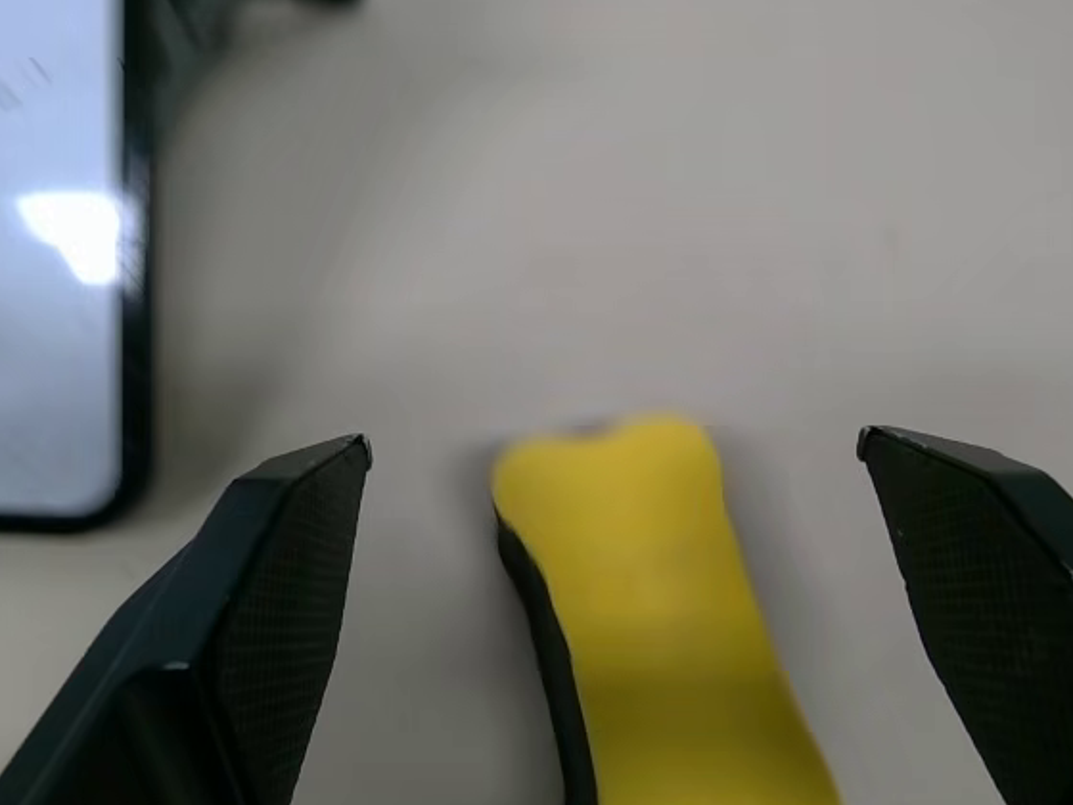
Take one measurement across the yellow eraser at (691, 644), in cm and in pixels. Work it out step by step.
Real span ≈ 3.4 cm
Opposite edges: (575, 682), (762, 621)
Span in pixels = √((762 - 575)² + (682 - 621)²) = 197 px
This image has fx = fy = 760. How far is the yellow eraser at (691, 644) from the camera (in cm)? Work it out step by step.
Distance = focal length · real span / span in pixels = 760 · 3.4 / 197 = 13.1 cm
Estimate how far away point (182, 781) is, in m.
0.061
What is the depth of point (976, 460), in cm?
8.1
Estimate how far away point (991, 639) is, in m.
0.076
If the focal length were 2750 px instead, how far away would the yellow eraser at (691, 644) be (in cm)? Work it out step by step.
Distance = focal length · real span / span in pixels = 2750 · 3.4 / 197 = 47.5 cm
